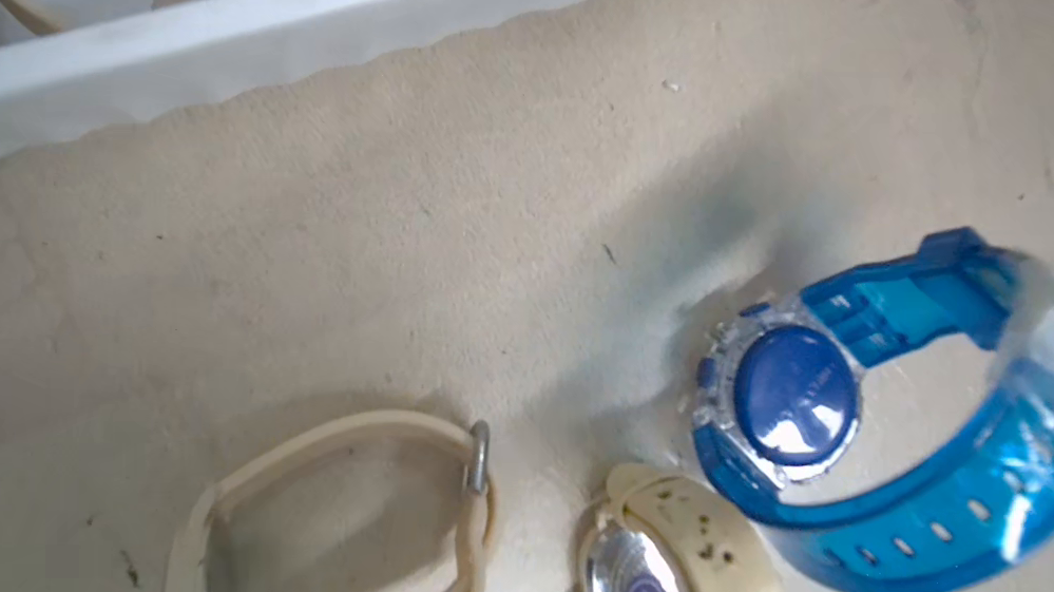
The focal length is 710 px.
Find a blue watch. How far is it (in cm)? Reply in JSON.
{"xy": [943, 527], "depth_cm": 10.6}
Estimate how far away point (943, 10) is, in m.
0.188
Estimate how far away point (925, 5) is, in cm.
18.7
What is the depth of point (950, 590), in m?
0.107
